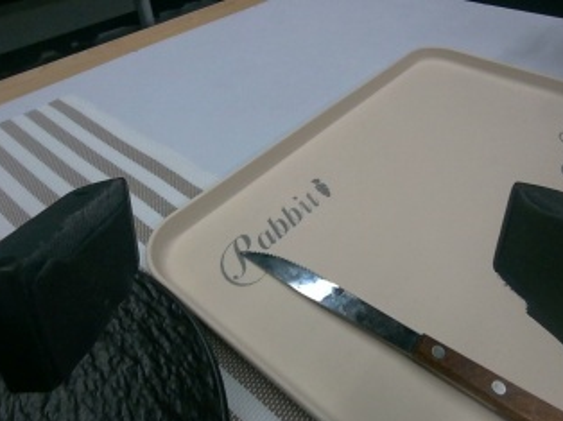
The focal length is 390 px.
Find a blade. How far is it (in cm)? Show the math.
Position in the image: (298, 276)
Edge pixels: (255, 253), (415, 344)
Size in pixels = √((415 − 255)² + (344 − 253)²) = 184 px
True size ≈ 10.0 cm
Depth = focal length × true size ÷ size in pixels = 390 × 10.0 ÷ 184 = 21.2 cm
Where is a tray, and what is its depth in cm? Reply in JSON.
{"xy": [372, 199], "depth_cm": 26.6}
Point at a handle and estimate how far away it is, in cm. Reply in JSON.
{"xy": [517, 405], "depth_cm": 16.6}
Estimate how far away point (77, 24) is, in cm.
156.6
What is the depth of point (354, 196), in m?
0.269
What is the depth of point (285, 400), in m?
0.178
